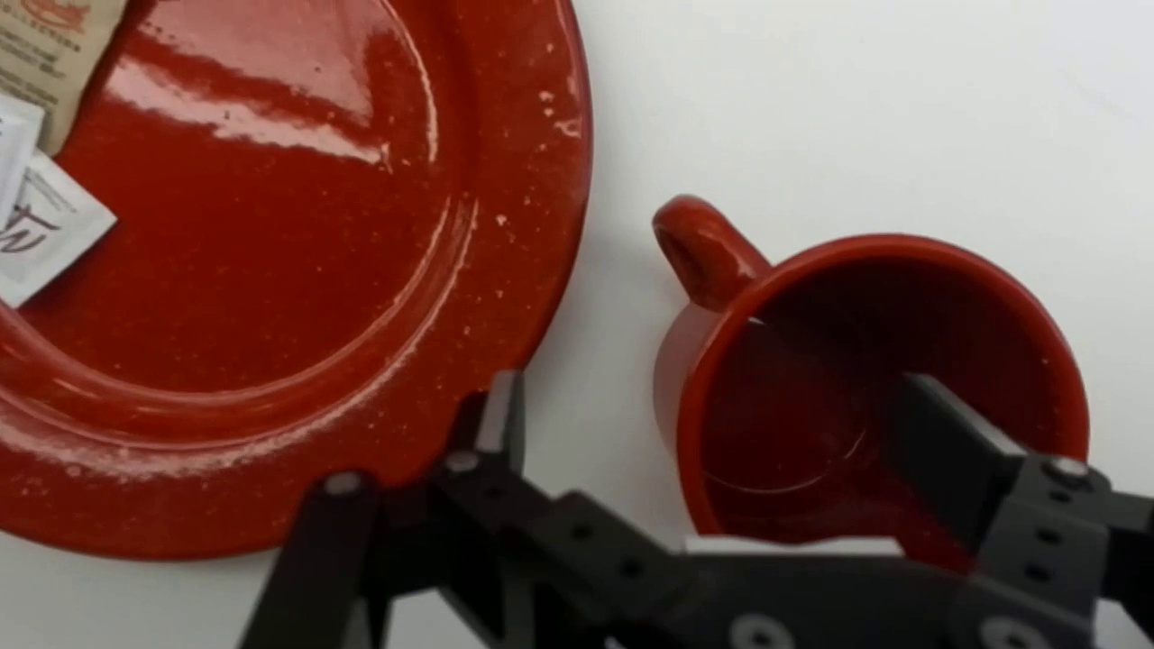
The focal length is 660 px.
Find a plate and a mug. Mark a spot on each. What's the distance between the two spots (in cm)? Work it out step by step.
Plate: at (504, 244), depth ≈ 20.7 cm
Mug: at (792, 406), depth ≈ 22.5 cm
Offset in the image plane ≈ 11.0 cm
Depth offset = 22.5 - 20.7 = 1.8 cm
Straight-line distance = √(offset in the image plane² + depth offset²) = √(11.0² + 1.8²) = 11.1 cm
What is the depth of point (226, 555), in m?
0.21
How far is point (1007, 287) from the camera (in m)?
0.15
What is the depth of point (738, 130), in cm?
22.3
